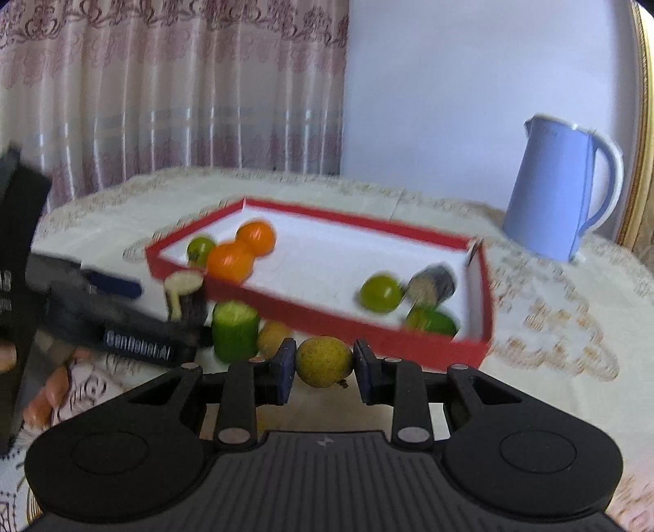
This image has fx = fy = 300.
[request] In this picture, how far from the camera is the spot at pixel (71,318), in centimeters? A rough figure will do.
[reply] 10 centimeters.
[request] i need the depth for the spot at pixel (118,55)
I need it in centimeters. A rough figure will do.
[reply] Roughly 59 centimeters.
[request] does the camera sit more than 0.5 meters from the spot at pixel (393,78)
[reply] Yes.
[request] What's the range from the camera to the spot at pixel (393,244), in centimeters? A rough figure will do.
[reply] That's 36 centimeters.
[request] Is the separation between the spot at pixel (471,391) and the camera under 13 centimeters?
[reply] Yes.
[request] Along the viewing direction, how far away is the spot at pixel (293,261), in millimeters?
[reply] It's about 328 millimeters away.
